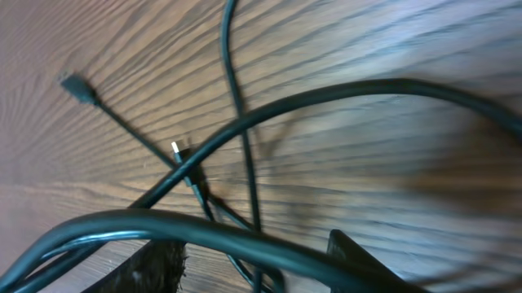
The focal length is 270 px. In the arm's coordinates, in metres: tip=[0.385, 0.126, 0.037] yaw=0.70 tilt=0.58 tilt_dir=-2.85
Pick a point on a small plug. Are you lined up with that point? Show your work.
Small plug: pixel (75, 85)
Going straight down, the gripper lands at: (307, 197)
Gap right in the image ≈ -0.221 m
Gap up in the image ≈ 0.056 m
Image right, in the arm's axes = (cos(yaw), sin(yaw)) = (cos(0.70), sin(0.70)) = (0.765, 0.644)
Image up, in the arm's axes = (-sin(yaw), cos(yaw)) = (-0.644, 0.765)
Move = gap right · image right + gap up · image up = -0.221 · (0.765, 0.644) + 0.056 · (-0.644, 0.765) = (-0.205, -0.099) m
Target = tip + move = (0.385, 0.126) + (-0.205, -0.099) = (0.180, 0.027) m
Length of the move = √((-0.205)² + (-0.099)²) = 0.228 m
Lined up (within 0.02 m)? 0.228 ≥ 0.02, so no
